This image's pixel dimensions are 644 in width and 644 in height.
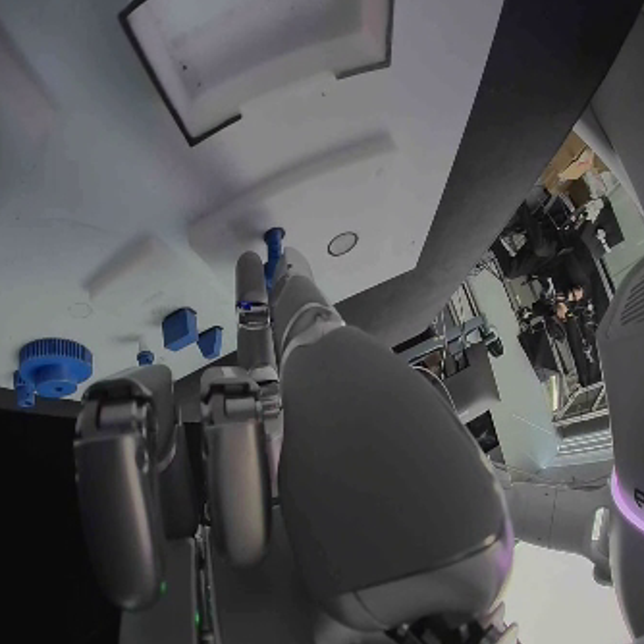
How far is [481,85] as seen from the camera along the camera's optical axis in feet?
0.343

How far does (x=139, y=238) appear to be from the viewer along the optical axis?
107 millimetres

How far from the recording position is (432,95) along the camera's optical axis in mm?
100

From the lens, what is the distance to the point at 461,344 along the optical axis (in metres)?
1.545

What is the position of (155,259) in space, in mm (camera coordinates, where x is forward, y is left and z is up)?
(120, 87, 27)

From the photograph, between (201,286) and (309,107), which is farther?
(201,286)

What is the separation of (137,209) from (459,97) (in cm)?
15.8

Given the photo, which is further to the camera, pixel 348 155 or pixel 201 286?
pixel 201 286

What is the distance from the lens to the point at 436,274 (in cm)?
32.8

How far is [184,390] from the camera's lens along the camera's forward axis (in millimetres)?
331

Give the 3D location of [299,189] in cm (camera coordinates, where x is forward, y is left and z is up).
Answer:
(12.0, 1.1, 5.1)

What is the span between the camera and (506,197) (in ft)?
0.693

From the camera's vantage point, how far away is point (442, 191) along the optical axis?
6.65 inches

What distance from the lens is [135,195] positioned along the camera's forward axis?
3.57 inches

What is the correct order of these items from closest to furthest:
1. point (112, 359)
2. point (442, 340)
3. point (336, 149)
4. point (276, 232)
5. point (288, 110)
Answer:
point (288, 110) < point (336, 149) < point (276, 232) < point (112, 359) < point (442, 340)

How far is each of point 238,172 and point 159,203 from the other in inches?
1.46

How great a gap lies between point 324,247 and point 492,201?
17.6cm

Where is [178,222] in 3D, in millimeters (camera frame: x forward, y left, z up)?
(113, 70, 39)

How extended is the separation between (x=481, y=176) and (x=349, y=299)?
0.564 ft

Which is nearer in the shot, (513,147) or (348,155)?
(348,155)

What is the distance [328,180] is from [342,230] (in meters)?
0.043

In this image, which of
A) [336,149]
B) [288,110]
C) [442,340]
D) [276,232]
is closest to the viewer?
[288,110]

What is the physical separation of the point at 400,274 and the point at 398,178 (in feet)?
0.499
